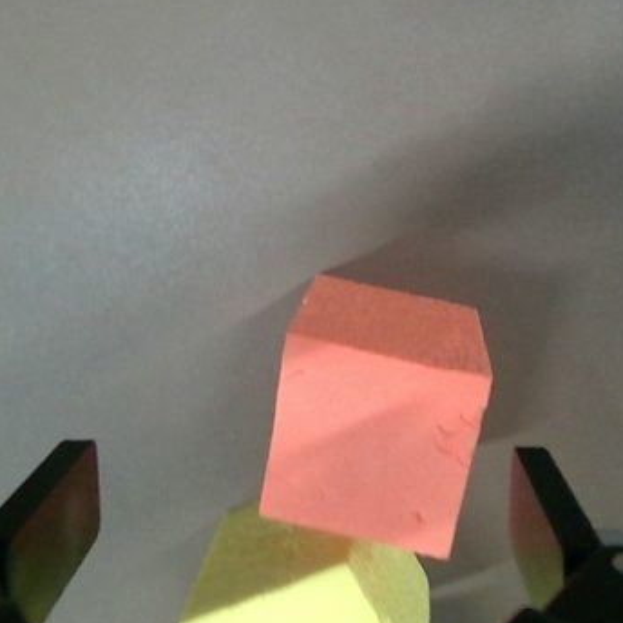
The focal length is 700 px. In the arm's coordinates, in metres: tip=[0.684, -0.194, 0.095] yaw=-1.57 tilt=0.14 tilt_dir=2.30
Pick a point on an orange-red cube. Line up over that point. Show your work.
Orange-red cube: pixel (370, 439)
Going straight down, the gripper lands at: (328, 407)
Gap right in the picture ≈ 0.012 m
Gap up in the picture ≈ -0.010 m
Picture right, in the arm's axes = (cos(yaw), sin(yaw)) = (cos(-1.57), sin(-1.57)) = (0.001, -1.000)
Picture up, in the arm's axes = (-sin(yaw), cos(yaw)) = (1.000, 0.001)
Move = gap right × picture right + gap up × picture up = 0.012 × (0.001, -1.000) + (-0.010) × (1.000, 0.001) = (-0.010, -0.012) m
Goal = tip + move = (0.684, -0.194) + (-0.010, -0.012) = (0.674, -0.206) m
Distance to move = √((-0.010)² + (-0.012)²) = 0.016 m
Lined up before moving (within 0.02 m)? 0.016 < 0.02, so yes
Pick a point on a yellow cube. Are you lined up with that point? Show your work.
Yellow cube: pixel (305, 596)
Going straight down, the gripper lands at: (328, 407)
Gap right in the picture ≈ -0.010 m
Gap up in the picture ≈ -0.066 m
Picture right, in the arm's axes = (cos(yaw), sin(yaw)) = (cos(-1.57), sin(-1.57)) = (0.001, -1.000)
Picture up, in the arm's axes = (-sin(yaw), cos(yaw)) = (1.000, 0.001)
Move = gap right × picture right + gap up × picture up = -0.010 × (0.001, -1.000) + (-0.066) × (1.000, 0.001) = (-0.066, 0.010) m
Goal = tip + move = (0.684, -0.194) + (-0.066, 0.010) = (0.618, -0.184) m
Distance to move = √((-0.066)² + 0.010²) = 0.067 m
Lined up (within 0.02 m)? 0.067 ≥ 0.02, so no
